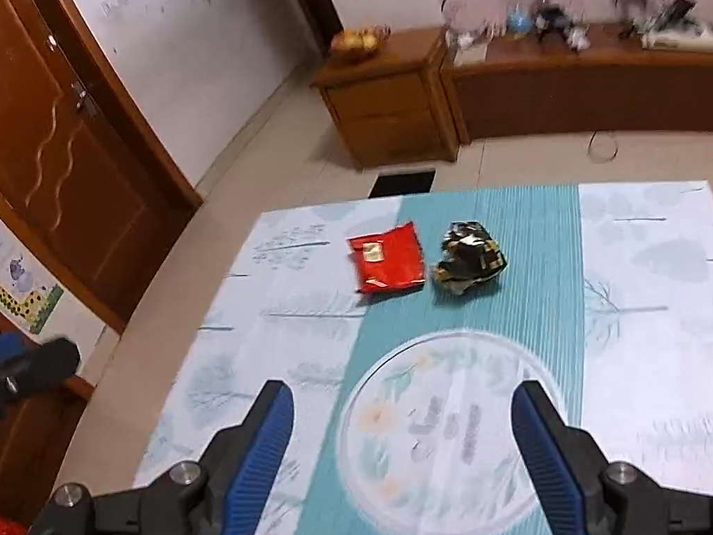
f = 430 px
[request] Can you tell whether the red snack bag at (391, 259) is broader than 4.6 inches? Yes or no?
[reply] no
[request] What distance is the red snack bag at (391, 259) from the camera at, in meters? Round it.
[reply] approximately 0.48 meters
